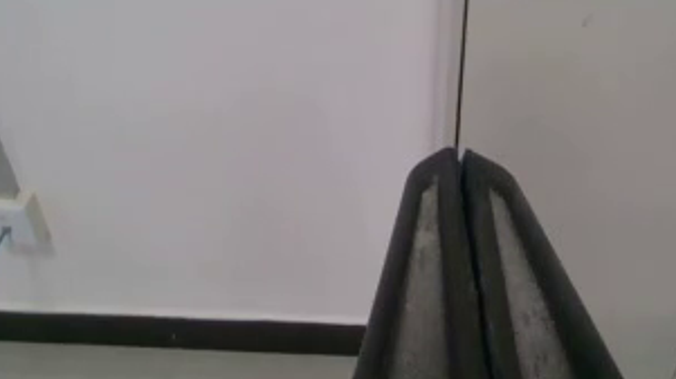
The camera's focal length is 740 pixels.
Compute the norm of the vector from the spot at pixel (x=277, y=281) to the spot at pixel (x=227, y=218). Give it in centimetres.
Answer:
12.9 centimetres
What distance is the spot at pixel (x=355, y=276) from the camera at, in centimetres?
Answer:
103.6 centimetres
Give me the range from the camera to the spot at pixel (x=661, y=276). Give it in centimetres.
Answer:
62.3 centimetres
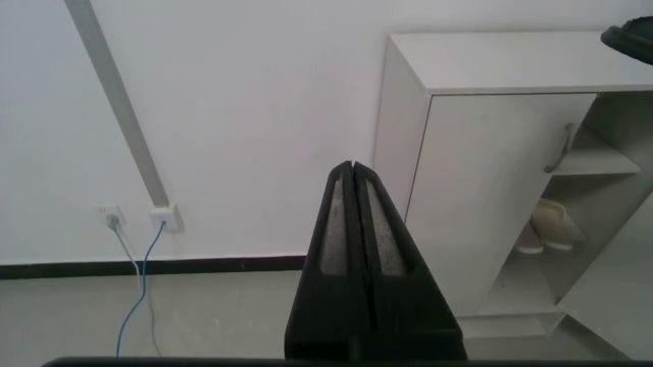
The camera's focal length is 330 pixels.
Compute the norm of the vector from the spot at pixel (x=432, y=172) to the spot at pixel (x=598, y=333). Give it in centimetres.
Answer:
66.4 centimetres
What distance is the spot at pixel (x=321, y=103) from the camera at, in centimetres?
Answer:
72.1 centimetres
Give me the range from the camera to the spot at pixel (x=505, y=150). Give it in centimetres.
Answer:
48.8 centimetres
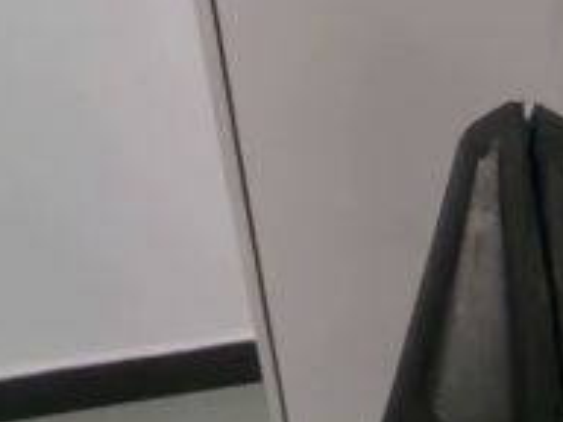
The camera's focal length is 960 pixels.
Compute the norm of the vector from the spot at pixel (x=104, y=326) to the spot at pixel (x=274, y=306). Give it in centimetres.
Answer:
44.3 centimetres
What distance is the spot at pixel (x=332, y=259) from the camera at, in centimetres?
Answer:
65.9 centimetres
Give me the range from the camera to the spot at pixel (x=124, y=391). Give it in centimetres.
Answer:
113.1 centimetres
